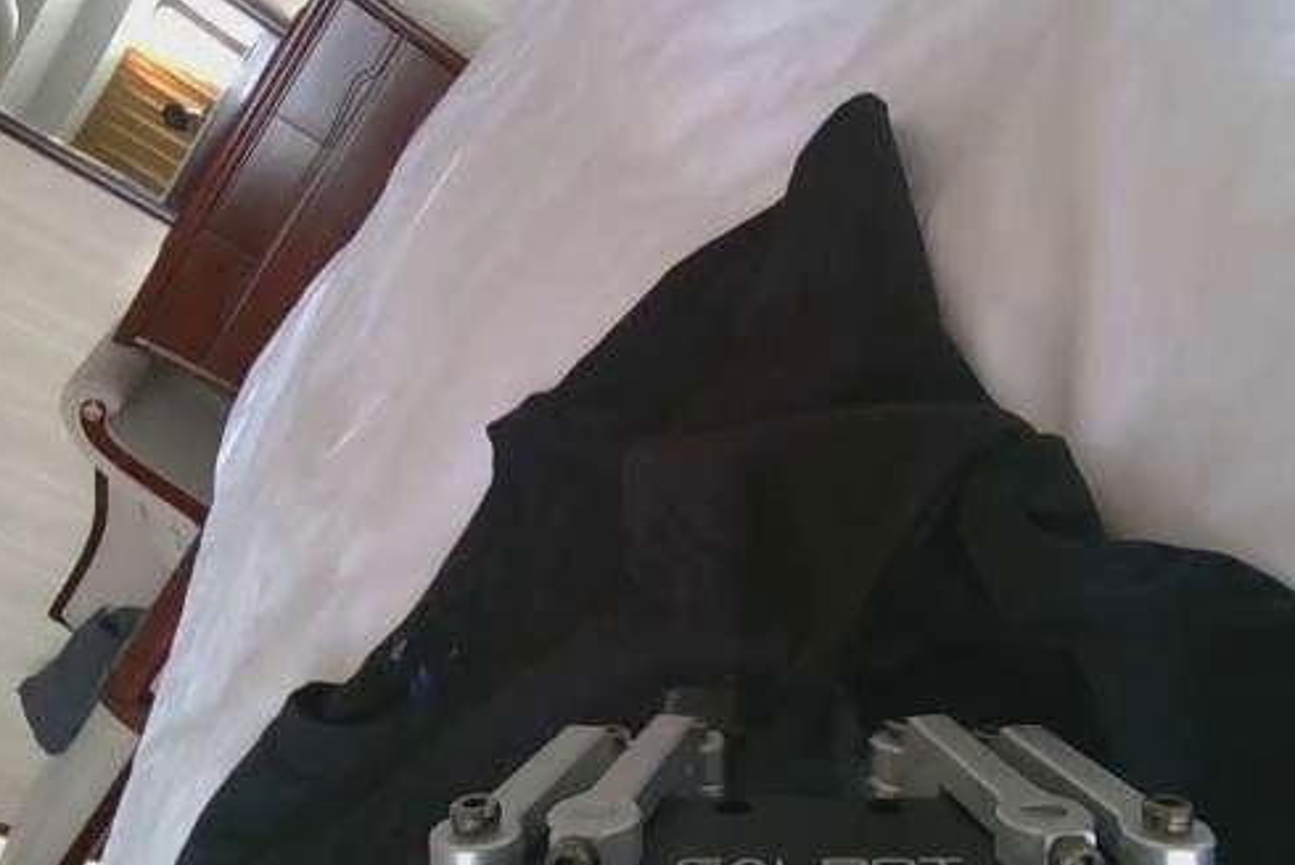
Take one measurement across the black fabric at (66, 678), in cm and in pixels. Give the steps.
Actual span ≈ 44.7 cm
Endpoints: (34, 735), (106, 608)
Span in the image = √((106 - 34)² + (735 - 608)²) = 146 px
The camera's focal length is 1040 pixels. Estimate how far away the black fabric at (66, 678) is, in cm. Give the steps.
Distance = focal length × actual span / span in the image = 1040 × 44.7 / 146 = 318.4 cm
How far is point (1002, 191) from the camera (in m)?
0.257
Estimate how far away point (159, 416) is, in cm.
281.9
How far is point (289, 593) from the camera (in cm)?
61.7
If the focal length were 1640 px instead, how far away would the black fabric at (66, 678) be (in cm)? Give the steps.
Distance = focal length × actual span / span in the image = 1640 × 44.7 / 146 = 502.1 cm
